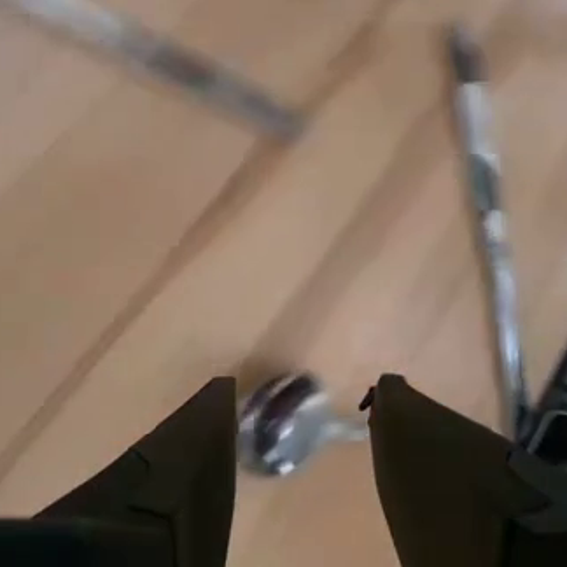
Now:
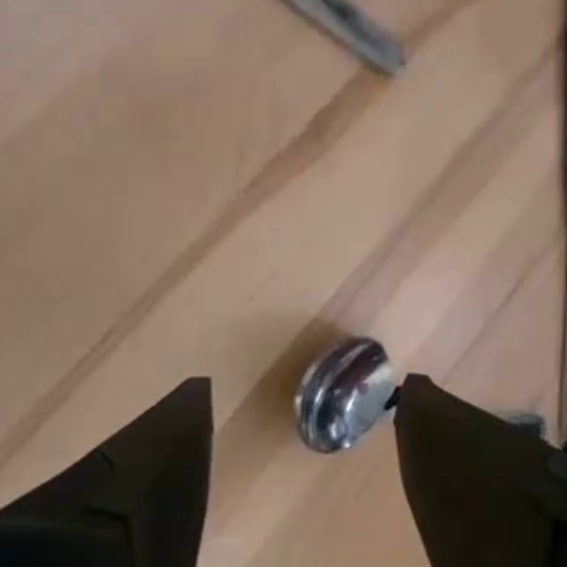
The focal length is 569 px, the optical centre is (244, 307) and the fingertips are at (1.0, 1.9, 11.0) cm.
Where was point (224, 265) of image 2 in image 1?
[162, 313]
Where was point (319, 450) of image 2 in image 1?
[260, 476]
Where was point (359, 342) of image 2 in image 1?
[292, 371]
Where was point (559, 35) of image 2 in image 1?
[442, 92]
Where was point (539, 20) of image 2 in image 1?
[424, 79]
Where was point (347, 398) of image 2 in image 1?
[282, 426]
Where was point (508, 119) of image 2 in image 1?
[401, 173]
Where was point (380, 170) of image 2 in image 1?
[291, 224]
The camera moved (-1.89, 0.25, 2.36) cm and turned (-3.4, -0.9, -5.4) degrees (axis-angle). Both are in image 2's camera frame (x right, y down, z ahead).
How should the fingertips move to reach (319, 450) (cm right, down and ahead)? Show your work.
Match in image 1: (260, 476)
Lens distortion: small
Without the rotation = (260, 476) rotated by (3.4, 0.9, 5.4) degrees = (254, 441)
Disparity in x = 254 - 319 = -65 px
Pixels from centre = 254 - 244 = 10 px
Depth = (focal length * move right - pixels from centre * move ahead) / disparity = (569 * (-1.89) - 10 * 2.36) / (-65) = (-1075.41 - 23.6) / (-65) = -1099.01 / (-65) = 16.9 cm
Right of the camera = (x - centre x) * depth / focal length = (319 - 244) * 16.9 / 569 = 2.2 cm
Down from the camera = (y - centre y) * depth / focal length = (450 - 307) * 16.9 / 569 = 4.2 cm
Offset = (right, down, depth) - fingertips = (2.2, 4.2, 16.9) - (1.0, 1.9, 11.0) = (1.2, 2.3, 5.9) cm
Would the fingertips close on that exact spot? no
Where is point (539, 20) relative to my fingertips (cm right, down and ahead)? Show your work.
Match in image 1: (424, 79)
Lens distortion: small
Without the rotation = (424, 79) rotated by (3.4, 0.9, 5.4) degrees = (462, 57)
Disparity in x = 462 - 539 = -77 px
Pixels from centre = 462 - 244 = 218 px
Depth = (focal length * move right - pixels from centre * move ahead) / disparity = (569 * (-1.89) - 218 * 2.36) / (-77) = (-1075.41 - 514.48) / (-77) = -1589.89 / (-77) = 20.6 cm
Right of the camera ≈ 10.8 cm
Down from the camera ≈ -10.5 cm
Offset = (right, down, depth) - fingertips = (10.8, -10.5, 20.6) - (1.0, 1.9, 11.0) = (9.8, -12.4, 9.6) cm
Would the fingertips close on that exact spot? no
